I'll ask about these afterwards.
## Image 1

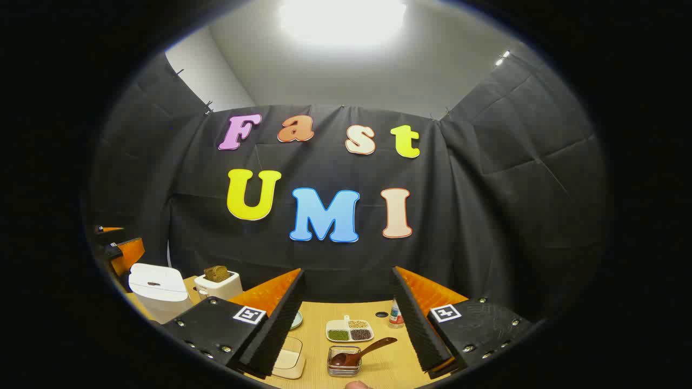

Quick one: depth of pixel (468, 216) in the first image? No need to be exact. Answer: ~0.74 meters
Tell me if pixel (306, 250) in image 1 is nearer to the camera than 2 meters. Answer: yes
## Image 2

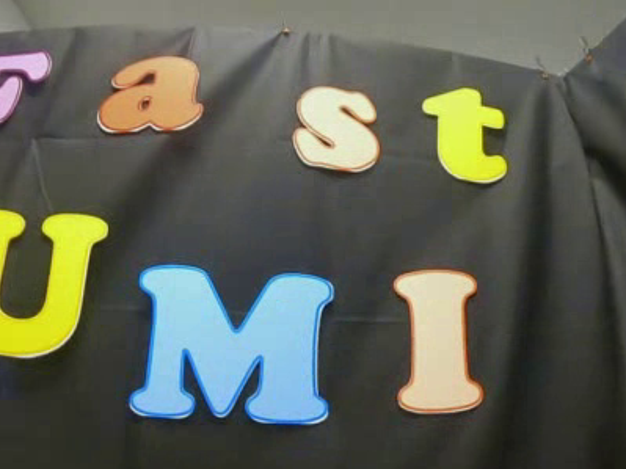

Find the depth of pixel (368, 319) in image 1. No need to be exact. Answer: ~0.55 meters
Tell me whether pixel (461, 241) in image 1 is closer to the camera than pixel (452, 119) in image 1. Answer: yes
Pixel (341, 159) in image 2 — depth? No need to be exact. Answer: ~1.06 meters
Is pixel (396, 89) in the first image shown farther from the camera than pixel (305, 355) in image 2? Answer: yes
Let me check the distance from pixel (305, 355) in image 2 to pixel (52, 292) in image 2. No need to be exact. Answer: ~0.49 meters
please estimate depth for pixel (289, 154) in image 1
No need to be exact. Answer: ~0.96 meters
